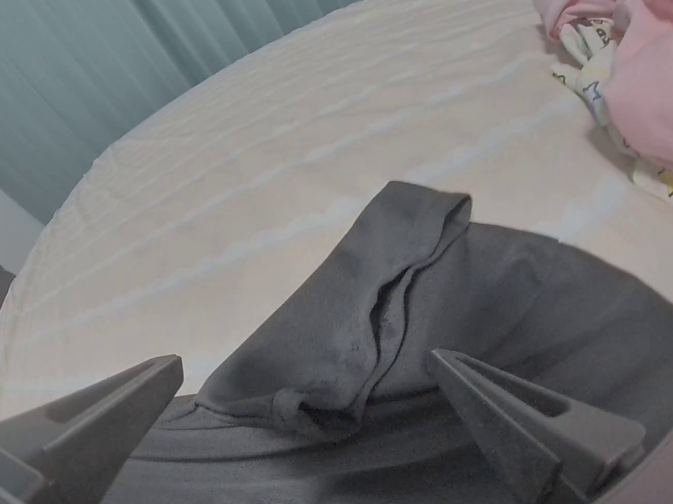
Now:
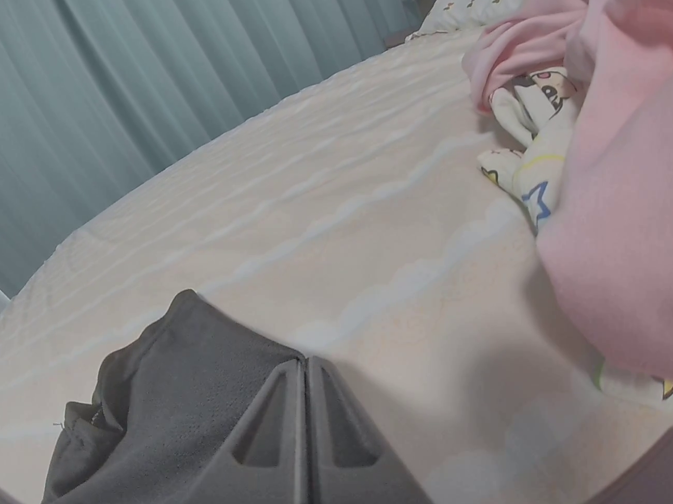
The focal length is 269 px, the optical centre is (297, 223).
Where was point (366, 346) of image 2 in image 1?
[503, 156]
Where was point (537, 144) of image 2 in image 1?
[591, 62]
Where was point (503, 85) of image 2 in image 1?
[569, 22]
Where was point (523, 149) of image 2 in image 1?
[581, 66]
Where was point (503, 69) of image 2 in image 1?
[570, 11]
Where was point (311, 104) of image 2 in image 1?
[372, 17]
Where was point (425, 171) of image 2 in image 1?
[511, 71]
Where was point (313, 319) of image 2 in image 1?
[459, 145]
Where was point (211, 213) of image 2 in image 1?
[309, 97]
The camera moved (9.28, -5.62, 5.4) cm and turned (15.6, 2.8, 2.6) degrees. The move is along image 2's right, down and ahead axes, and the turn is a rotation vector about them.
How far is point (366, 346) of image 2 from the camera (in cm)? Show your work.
Match in image 1: (503, 156)
Lens distortion: too large to triangulate
Estimated depth ~ 9.9 cm
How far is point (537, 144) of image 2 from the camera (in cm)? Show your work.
Match in image 1: (591, 62)
Lens distortion: too large to triangulate
Estimated depth ~ 9.9 cm
